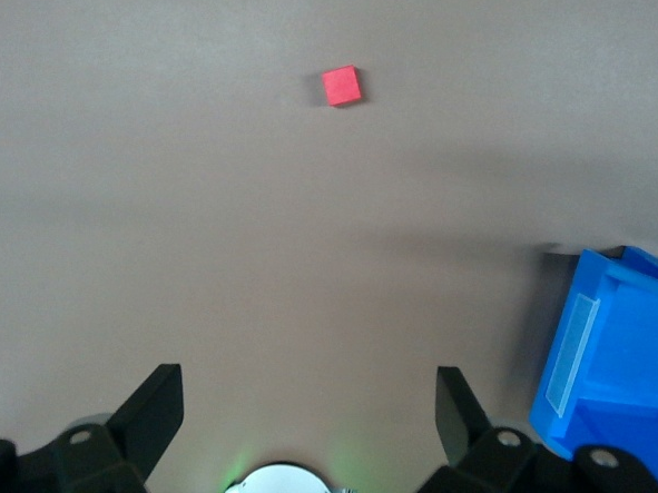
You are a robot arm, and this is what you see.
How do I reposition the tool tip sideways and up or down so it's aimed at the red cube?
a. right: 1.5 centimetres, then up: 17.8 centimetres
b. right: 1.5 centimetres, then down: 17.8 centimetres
a
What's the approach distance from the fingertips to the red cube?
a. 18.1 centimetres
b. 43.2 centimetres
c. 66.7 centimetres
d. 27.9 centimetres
d
